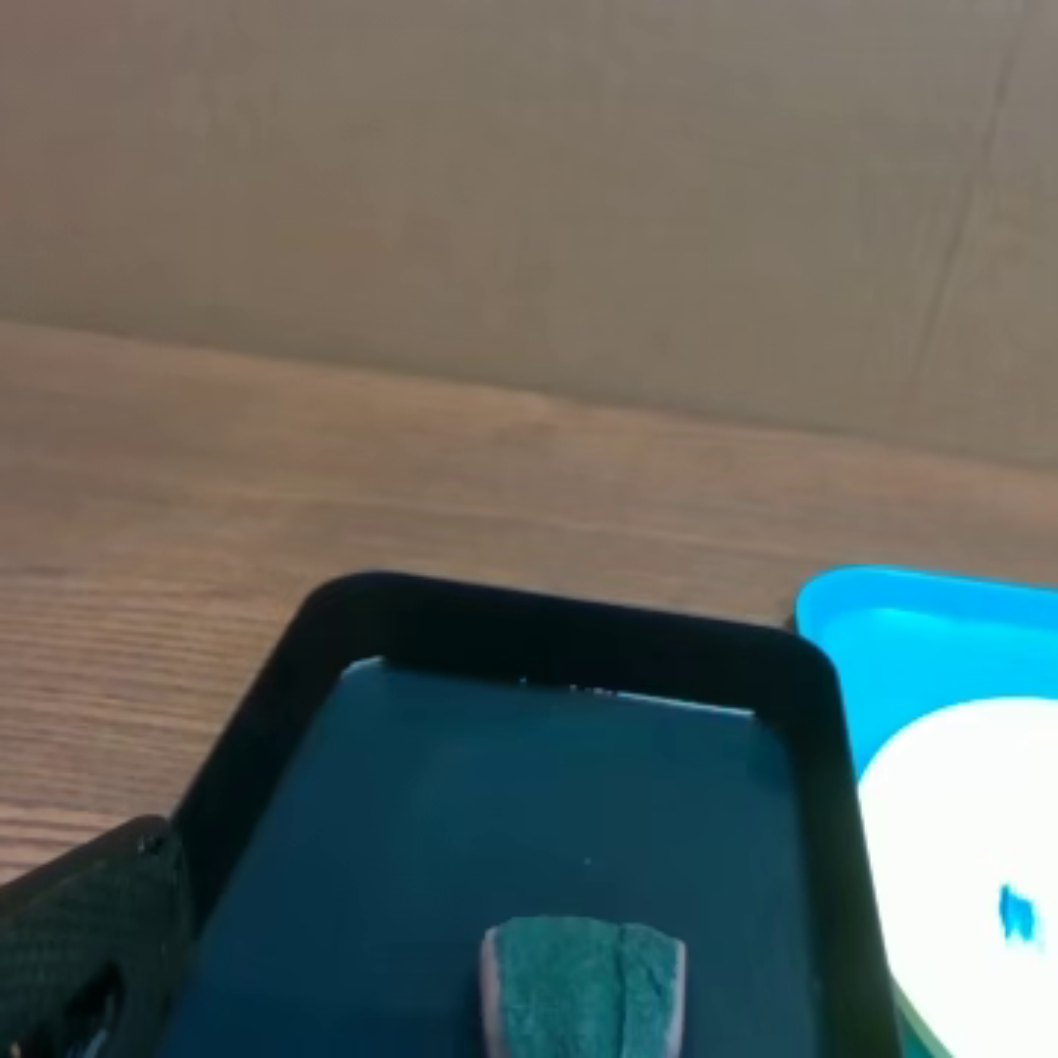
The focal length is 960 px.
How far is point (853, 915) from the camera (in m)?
0.264
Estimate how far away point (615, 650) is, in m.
0.354
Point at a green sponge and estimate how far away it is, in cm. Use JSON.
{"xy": [580, 985], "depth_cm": 23.1}
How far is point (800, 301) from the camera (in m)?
0.585
